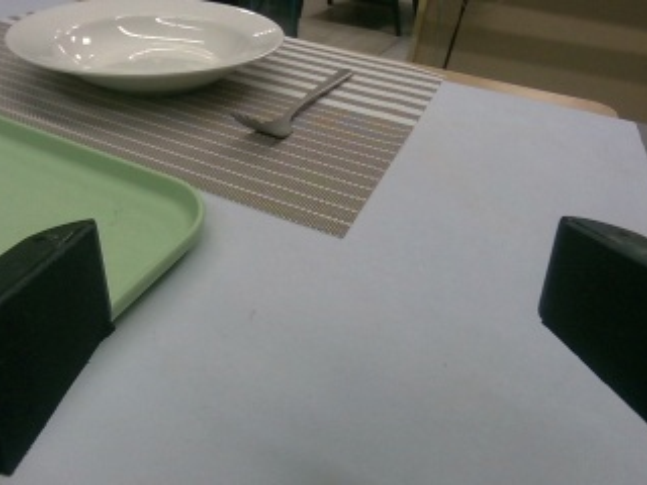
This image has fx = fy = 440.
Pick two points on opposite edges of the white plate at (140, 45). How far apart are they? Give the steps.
Actual span: about 19.5 cm
Edge pixels: (7, 46), (280, 46)
Apparent span = 280 - 7 = 273 px
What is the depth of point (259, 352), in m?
0.168
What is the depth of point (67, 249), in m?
0.072
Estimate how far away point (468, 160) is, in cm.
29.6
